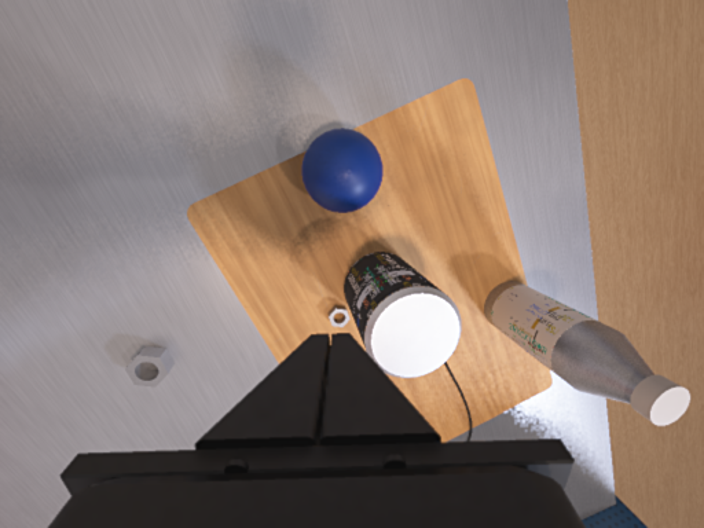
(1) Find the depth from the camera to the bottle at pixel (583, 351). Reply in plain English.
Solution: Around 244 millimetres.
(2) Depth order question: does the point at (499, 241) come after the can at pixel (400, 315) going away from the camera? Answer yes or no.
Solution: Yes
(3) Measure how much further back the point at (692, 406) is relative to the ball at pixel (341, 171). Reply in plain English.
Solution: The point at (692, 406) is farther by 1672 millimetres.
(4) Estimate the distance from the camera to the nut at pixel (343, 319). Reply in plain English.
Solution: About 331 millimetres from the camera.
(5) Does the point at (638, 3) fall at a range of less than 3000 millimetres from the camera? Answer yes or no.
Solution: Yes
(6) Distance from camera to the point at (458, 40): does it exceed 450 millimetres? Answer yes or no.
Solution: No
